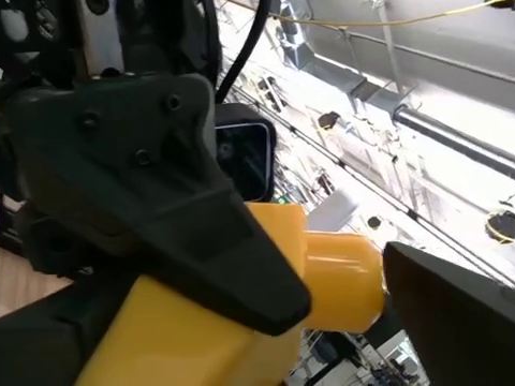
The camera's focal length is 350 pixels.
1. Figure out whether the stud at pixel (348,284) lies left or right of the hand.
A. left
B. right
B.
